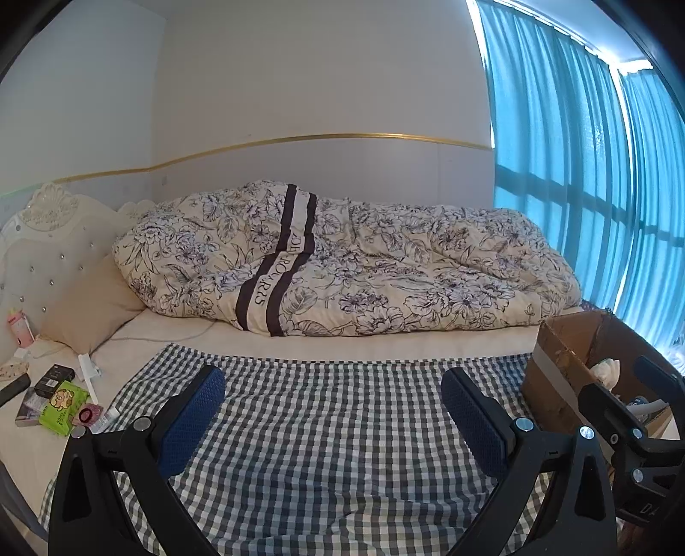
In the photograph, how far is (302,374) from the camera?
1.612 ft

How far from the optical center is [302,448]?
1.088 ft

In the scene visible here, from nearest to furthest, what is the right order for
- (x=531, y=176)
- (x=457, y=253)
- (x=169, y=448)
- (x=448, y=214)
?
(x=169, y=448) → (x=457, y=253) → (x=448, y=214) → (x=531, y=176)

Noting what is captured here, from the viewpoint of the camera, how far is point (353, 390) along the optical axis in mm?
445

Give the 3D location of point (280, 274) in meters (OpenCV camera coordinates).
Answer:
(-0.151, -0.055, 0.760)

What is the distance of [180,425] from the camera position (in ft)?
0.226

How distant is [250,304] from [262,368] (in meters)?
0.202

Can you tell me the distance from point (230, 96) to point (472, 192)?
56.94 inches

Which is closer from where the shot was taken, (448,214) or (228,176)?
(448,214)

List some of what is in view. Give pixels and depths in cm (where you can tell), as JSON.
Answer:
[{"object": "small packets", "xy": [55, 402]}, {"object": "checked cloth", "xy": [334, 427], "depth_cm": 36.6}]

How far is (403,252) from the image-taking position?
84.8cm

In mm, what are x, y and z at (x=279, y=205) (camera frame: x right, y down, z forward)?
(-191, -316, 899)

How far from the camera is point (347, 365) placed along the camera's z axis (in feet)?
1.670

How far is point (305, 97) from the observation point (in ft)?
3.578

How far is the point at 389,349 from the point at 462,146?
3.855 feet

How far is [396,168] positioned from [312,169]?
424mm

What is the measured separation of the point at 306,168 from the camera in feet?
4.063

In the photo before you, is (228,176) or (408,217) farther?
(228,176)
